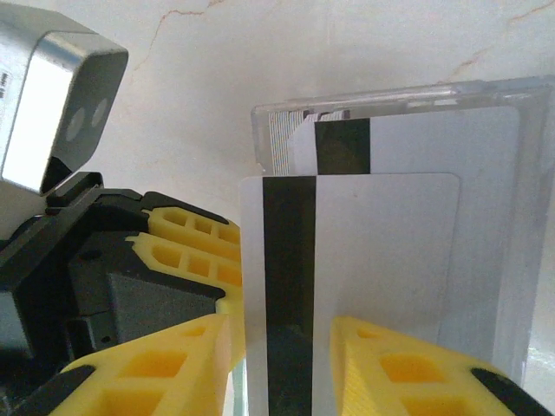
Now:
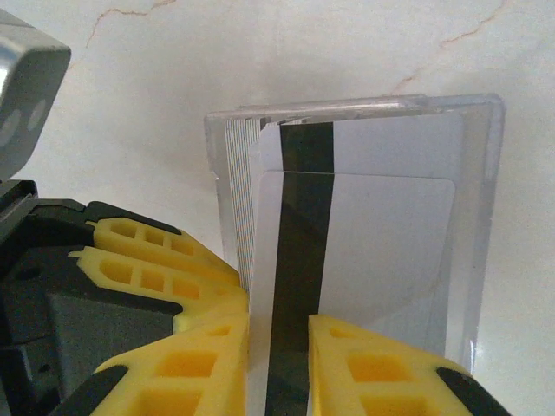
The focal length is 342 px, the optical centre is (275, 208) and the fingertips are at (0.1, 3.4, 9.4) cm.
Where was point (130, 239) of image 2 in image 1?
[180, 227]
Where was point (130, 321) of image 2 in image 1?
[177, 303]
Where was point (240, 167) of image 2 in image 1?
[284, 159]
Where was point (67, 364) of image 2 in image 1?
[123, 337]
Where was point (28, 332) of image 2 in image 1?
[91, 306]
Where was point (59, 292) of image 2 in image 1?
[116, 272]
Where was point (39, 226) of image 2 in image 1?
[102, 213]
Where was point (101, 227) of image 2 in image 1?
[155, 215]
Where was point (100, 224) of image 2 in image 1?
[154, 213]
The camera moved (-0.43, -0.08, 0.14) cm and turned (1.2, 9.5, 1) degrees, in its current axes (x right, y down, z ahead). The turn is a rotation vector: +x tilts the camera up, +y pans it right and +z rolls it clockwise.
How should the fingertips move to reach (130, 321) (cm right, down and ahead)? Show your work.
In image 1: (177, 303)
Lens distortion: small, but the point shifts too little to triangulate reliably
Estimated depth: about 9.9 cm
Right of the camera = (x - centre x) * depth / focal length = (130 - 275) * 9.9 / 342 = -4.2 cm
Down from the camera = (y - centre y) * depth / focal length = (321 - 208) * 9.9 / 342 = 3.3 cm
Offset = (right, down, depth) - fingertips = (-4.2, 3.3, 9.9) - (0.1, 3.4, 9.4) = (-4.3, -0.1, 0.5) cm
Between the fingers? maybe
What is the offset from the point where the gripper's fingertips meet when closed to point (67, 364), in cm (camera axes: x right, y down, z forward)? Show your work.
In image 1: (123, 337)
Lens distortion: too large to triangulate
Estimated depth: about 9.8 cm
Right of the camera: about -6.1 cm
Down from the camera: about 4.6 cm
Offset = (right, down, depth) - fingertips = (-6.1, 4.6, 9.8) - (0.1, 3.4, 9.4) = (-6.2, 1.2, 0.4) cm
Between the fingers? no
